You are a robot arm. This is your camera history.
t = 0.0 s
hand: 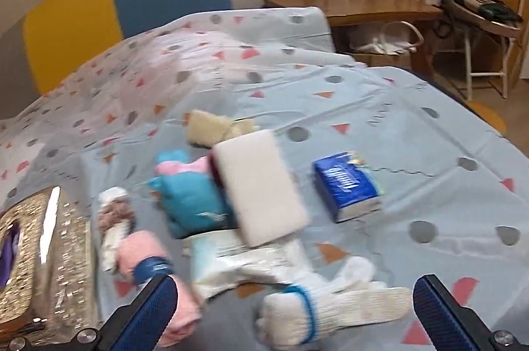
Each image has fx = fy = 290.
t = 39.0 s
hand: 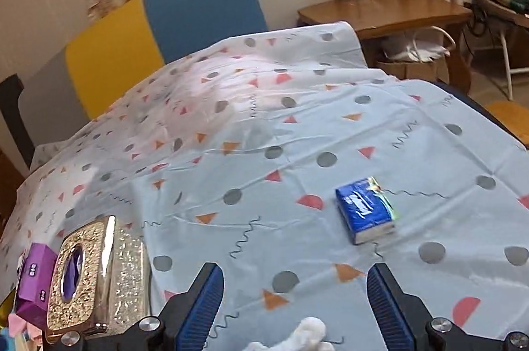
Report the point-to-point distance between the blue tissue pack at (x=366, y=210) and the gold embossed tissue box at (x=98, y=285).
My estimate is 12.2 inches.
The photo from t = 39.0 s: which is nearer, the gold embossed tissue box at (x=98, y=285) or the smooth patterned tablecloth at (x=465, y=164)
It's the gold embossed tissue box.
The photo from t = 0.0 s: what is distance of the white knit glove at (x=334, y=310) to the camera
It's about 7.6 inches away.
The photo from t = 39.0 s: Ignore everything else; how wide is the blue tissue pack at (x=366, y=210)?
Approximately 2.3 inches.
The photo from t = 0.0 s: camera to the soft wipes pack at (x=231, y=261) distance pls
Depth: 9.2 inches.
